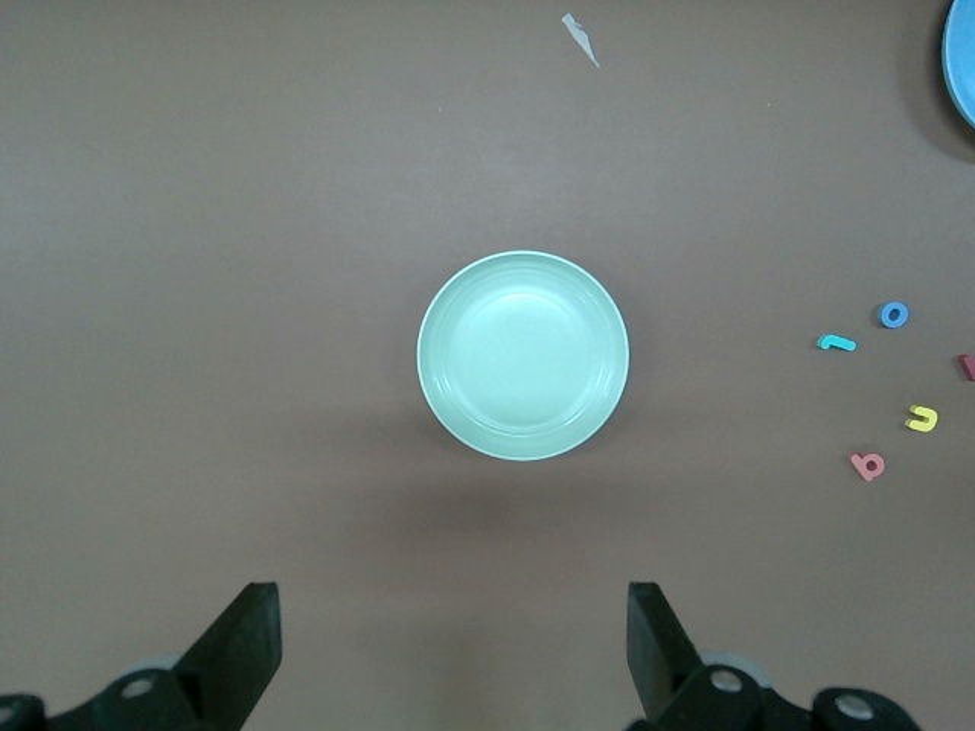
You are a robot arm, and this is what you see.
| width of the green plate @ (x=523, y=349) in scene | 7.7 inches |
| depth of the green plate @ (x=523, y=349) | 22.5 inches |
